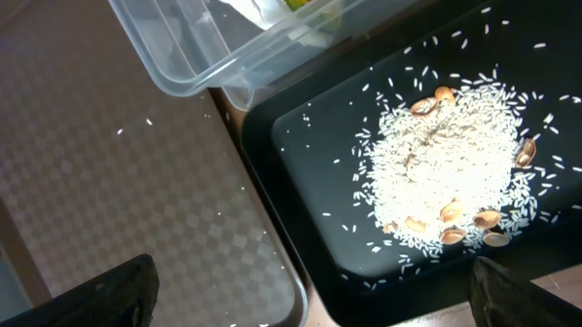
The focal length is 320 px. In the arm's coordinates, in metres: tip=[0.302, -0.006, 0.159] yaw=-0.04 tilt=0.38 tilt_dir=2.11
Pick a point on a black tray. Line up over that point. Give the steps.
Black tray: at (306, 186)
Where the gripper would land: (353, 189)
Gap right in the picture ≈ -0.039 m
Gap up in the picture ≈ 0.000 m
Picture right, in the arm's axes = (cos(yaw), sin(yaw)) = (cos(-0.04), sin(-0.04)) = (0.999, -0.040)
Picture up, in the arm's axes = (-sin(yaw), cos(yaw)) = (0.040, 0.999)
Move = gap right × picture right + gap up × picture up = -0.039 × (0.999, -0.040) + 0.000 × (0.040, 0.999) = (-0.039, 0.002) m
New position = tip + move = (0.302, -0.006) + (-0.039, 0.002) = (0.263, -0.004) m
Length of the move = √((-0.039)² + 0.002²) = 0.039 m
Lined up before moving (within 0.02 m)? 0.039 ≥ 0.02, so no
